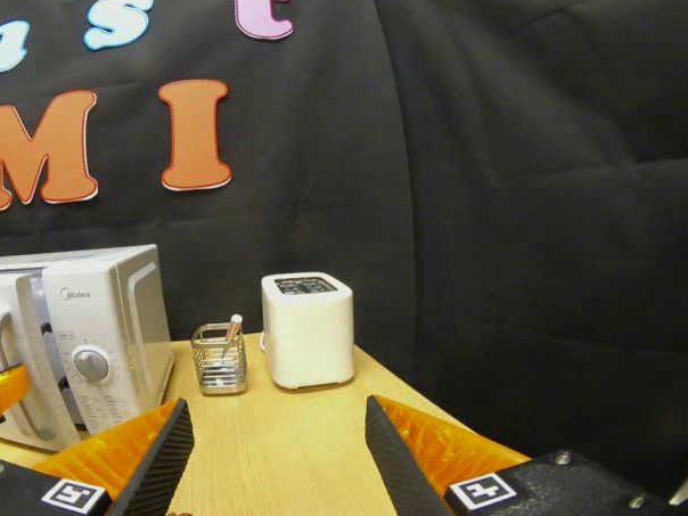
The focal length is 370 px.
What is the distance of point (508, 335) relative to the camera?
2.262ft

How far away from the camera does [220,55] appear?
70.8cm

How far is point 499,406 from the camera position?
27.18 inches

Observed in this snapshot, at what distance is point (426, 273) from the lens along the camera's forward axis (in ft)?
2.858

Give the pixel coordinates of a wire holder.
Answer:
(219, 359)

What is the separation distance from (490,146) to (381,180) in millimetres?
289

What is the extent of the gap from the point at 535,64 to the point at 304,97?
0.551m

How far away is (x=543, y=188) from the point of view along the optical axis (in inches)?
24.16

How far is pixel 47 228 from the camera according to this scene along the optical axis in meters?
0.610

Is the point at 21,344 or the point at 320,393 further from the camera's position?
the point at 320,393

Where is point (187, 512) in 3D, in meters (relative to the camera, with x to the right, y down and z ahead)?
(-0.120, 0.259, 0.223)

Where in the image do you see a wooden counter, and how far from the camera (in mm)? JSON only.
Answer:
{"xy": [272, 496], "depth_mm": 261}

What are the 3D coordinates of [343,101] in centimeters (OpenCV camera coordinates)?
(1.3, -43.7, 83.0)

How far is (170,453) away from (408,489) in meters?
0.088

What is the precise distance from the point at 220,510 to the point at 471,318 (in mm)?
663

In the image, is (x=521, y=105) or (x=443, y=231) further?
(x=443, y=231)

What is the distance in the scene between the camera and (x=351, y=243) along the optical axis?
0.856m

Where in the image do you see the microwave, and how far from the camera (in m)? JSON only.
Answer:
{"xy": [79, 336], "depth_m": 0.281}

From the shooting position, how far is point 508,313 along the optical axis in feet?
2.271

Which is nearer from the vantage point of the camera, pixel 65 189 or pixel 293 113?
pixel 65 189
